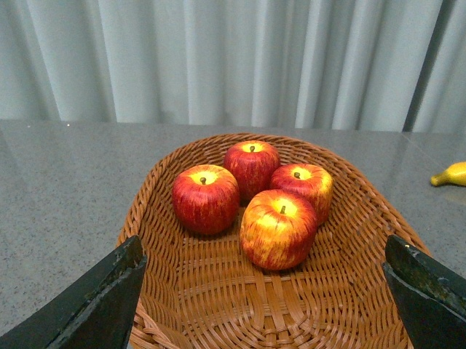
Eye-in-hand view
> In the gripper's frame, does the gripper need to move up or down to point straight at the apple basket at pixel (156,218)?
Down
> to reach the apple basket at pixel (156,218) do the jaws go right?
No
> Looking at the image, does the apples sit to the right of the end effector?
Yes
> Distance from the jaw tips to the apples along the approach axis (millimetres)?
112 mm
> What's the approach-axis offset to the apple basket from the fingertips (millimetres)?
148 mm
